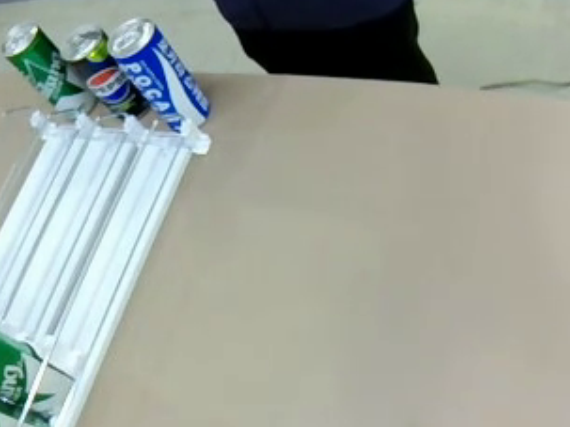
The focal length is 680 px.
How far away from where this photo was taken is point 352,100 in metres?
0.669

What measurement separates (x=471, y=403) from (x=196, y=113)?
0.403 meters

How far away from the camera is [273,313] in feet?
1.922

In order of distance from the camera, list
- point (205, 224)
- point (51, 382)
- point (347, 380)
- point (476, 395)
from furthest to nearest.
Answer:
point (205, 224)
point (51, 382)
point (347, 380)
point (476, 395)

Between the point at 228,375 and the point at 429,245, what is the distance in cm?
20.3

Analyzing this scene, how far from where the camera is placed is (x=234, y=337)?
586 mm

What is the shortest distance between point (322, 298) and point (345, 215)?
0.080 m

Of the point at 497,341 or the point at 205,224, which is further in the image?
the point at 205,224

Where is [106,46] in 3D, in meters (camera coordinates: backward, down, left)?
(-0.680, -0.176, 0.182)

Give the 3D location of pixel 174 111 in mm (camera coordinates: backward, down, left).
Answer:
(-696, -106, 113)

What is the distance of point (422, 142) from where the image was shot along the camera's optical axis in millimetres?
619

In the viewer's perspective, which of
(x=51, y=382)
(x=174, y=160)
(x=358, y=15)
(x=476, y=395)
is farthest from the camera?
(x=358, y=15)

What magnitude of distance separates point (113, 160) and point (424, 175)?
0.339 m

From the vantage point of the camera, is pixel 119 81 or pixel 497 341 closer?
pixel 497 341

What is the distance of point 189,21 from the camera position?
7.308 ft

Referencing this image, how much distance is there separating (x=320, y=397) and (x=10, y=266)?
1.278ft

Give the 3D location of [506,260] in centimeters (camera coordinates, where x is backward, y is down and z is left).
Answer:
(-54.0, 3.6, -18.2)

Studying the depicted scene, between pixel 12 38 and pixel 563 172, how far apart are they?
58.5cm

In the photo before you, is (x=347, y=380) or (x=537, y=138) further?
(x=537, y=138)

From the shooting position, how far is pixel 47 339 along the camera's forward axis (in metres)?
0.646

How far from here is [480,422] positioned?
0.483 metres

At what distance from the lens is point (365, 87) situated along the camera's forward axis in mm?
672

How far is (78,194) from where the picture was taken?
0.730 m
